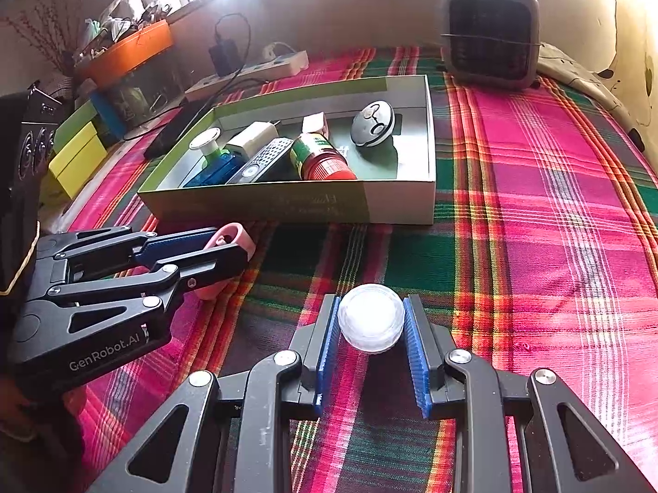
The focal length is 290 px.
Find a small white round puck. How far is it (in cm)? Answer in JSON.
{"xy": [371, 312], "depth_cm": 10.8}
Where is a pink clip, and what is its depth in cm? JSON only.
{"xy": [235, 231], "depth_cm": 15.3}
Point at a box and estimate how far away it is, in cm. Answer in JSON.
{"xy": [397, 191], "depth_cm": 14.9}
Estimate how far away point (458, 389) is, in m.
0.069
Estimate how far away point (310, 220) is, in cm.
17.9
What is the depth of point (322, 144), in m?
0.181
